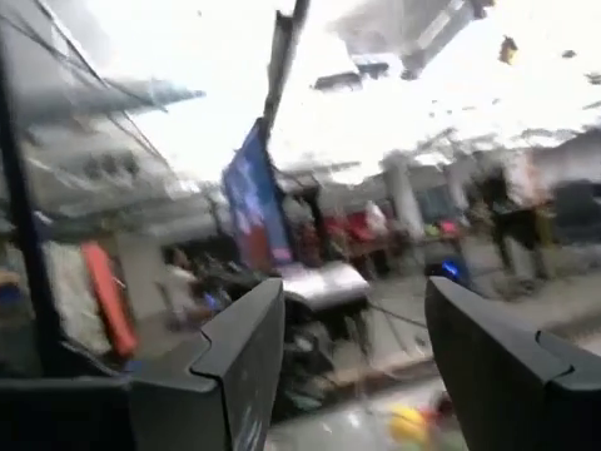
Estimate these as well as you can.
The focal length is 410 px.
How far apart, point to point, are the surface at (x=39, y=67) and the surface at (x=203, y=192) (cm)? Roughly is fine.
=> Looks like 206 cm.
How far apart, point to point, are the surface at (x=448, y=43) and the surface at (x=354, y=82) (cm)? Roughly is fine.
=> Looks like 101 cm.
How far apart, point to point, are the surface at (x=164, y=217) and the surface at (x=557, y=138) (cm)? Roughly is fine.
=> Looks like 485 cm.
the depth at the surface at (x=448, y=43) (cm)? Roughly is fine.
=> It's roughly 407 cm from the lens.
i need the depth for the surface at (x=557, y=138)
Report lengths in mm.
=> Roughly 4841 mm.
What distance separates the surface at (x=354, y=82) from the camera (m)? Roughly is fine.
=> 4.36 m from the camera.
